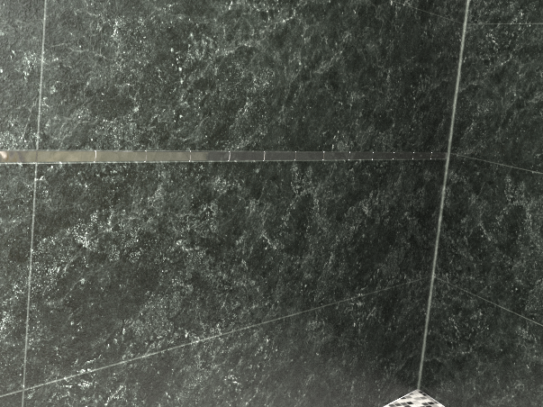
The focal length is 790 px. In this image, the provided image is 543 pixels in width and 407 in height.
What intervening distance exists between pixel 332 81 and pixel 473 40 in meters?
0.89

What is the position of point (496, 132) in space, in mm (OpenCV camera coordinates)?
(885, -283, 3029)

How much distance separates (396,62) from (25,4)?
58.0 inches

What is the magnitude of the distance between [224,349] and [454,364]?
4.03 ft

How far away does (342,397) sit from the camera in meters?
3.01

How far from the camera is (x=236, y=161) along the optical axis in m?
2.34

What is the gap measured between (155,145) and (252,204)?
43 cm

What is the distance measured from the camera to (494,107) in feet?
9.99

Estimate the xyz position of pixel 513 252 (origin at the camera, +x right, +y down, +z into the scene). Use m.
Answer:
(0.92, 0.19, 2.91)

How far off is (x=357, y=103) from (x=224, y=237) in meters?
0.73

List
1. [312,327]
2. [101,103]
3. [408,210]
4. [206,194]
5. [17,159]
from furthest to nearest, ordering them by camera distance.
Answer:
[408,210] → [312,327] → [206,194] → [101,103] → [17,159]

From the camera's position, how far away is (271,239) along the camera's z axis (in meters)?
2.52

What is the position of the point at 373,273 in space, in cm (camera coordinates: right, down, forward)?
(39, 27, 302)

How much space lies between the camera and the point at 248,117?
2.34m

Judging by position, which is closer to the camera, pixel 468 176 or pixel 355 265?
pixel 355 265

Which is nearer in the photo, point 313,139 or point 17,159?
point 17,159

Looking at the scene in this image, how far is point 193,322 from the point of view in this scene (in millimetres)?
2323

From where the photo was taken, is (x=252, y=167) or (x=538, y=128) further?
(x=538, y=128)

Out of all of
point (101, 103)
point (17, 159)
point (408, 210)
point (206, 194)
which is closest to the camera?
point (17, 159)

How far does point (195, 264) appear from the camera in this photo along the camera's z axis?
7.52 ft

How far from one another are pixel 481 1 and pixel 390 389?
1.67m

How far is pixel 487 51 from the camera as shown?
310 cm

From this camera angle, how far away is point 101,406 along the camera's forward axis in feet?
6.98
